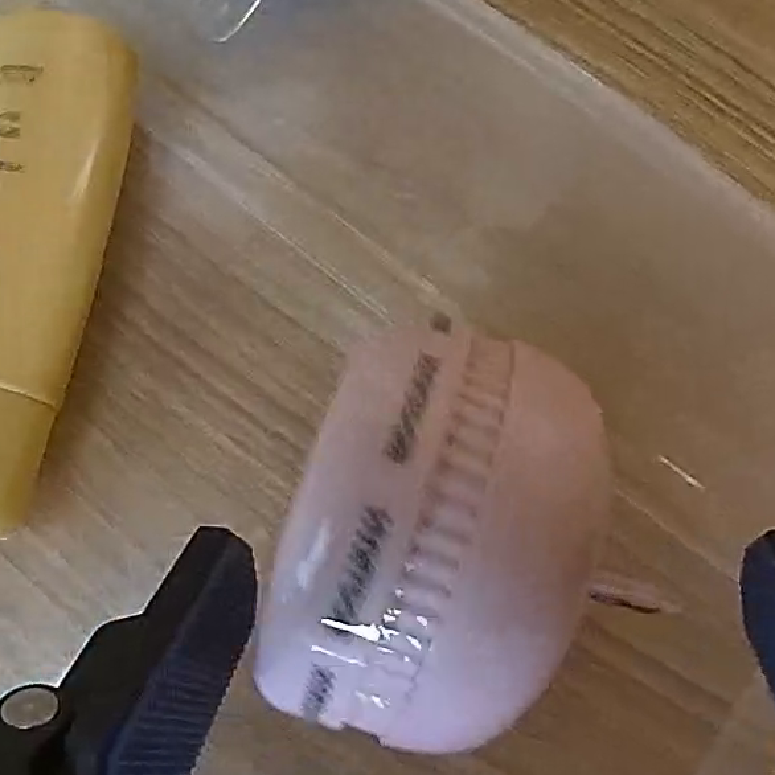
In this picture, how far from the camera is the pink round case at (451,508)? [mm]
91mm
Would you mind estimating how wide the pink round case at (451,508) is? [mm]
37mm
